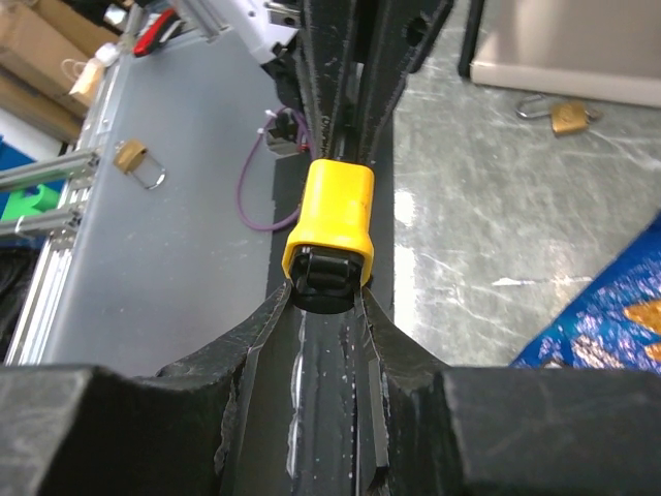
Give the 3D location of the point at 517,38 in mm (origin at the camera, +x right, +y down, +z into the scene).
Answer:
(212, -244, 474)

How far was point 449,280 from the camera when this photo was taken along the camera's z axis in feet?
1.397

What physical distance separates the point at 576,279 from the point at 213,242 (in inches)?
17.23

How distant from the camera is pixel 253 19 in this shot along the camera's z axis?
40.1 cm

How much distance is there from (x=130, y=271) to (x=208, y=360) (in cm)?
59.0

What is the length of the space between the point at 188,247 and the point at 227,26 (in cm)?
43.2

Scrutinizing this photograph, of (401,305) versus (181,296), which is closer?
(401,305)

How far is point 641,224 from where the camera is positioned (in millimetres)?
379

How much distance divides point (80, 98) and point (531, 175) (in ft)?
7.441

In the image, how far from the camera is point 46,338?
2.019ft

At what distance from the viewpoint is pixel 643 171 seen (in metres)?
0.396

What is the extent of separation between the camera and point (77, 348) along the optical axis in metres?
0.581

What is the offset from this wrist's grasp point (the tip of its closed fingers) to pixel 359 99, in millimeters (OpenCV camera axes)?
(14, -74, 6)

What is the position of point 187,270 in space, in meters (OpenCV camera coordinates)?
(-0.207, 0.034, 0.559)

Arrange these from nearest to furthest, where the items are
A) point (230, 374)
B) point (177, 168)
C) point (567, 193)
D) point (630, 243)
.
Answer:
point (230, 374) → point (630, 243) → point (567, 193) → point (177, 168)

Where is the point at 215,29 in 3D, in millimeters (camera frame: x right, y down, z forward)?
(-221, -390, 728)

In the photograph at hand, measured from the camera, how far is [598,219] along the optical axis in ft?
1.294

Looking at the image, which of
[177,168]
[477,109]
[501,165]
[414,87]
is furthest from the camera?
[177,168]

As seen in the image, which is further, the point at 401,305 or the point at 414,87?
the point at 414,87

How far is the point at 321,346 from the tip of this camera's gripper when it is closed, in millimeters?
313

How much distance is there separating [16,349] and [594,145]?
84.9 centimetres

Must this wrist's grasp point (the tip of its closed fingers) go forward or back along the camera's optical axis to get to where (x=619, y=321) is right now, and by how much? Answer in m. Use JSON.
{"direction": "forward", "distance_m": 0.181}

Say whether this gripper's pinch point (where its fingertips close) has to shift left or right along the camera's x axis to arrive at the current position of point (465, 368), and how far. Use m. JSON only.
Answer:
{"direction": "right", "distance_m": 0.016}

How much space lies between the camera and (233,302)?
1.676 feet

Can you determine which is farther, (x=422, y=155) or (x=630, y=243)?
(x=422, y=155)

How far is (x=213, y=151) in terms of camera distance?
2.068 ft

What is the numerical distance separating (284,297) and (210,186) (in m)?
0.515
